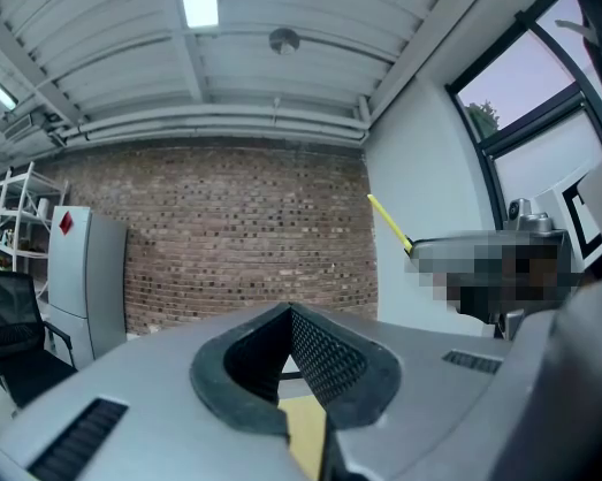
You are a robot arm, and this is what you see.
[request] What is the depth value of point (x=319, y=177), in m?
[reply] 1.780m
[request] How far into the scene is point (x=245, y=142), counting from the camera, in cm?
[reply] 161.9cm
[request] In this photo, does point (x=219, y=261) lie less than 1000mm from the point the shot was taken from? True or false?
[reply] false
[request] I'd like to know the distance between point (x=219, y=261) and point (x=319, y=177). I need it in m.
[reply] 1.318m
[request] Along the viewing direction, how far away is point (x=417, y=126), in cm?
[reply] 113.9cm
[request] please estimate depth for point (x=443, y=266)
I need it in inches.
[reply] 5.0in
